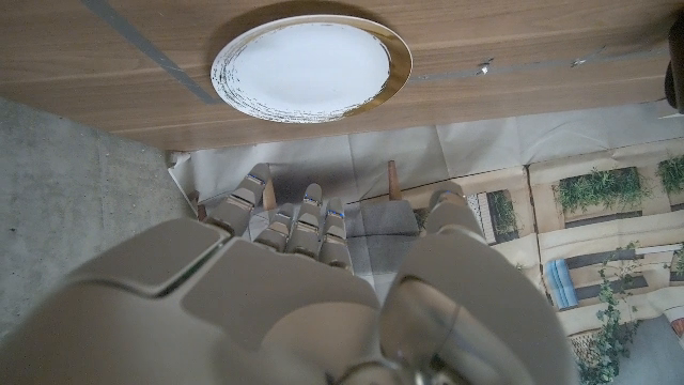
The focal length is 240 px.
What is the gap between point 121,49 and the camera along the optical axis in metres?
0.25

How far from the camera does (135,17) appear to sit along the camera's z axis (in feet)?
0.69

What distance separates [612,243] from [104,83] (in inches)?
46.38

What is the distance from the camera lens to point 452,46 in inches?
12.07

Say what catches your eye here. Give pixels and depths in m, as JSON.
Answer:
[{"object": "paper plate", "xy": [309, 70], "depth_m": 0.316}]

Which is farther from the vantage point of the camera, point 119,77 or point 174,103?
point 174,103

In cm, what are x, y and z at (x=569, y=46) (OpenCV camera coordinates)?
(32.1, -20.2, 33.9)

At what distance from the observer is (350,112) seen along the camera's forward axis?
0.44 metres

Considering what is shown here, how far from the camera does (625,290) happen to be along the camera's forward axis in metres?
0.69

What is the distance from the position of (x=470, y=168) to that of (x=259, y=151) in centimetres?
57.4

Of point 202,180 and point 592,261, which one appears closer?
point 202,180

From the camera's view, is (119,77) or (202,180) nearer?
(119,77)

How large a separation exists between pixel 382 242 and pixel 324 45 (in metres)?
0.46

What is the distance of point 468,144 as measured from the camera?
2.131 feet

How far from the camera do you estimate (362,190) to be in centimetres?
66.3

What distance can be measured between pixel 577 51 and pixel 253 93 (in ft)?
1.60

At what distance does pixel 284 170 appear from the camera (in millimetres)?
654

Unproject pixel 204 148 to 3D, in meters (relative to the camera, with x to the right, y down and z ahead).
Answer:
(-0.360, -0.125, 0.614)
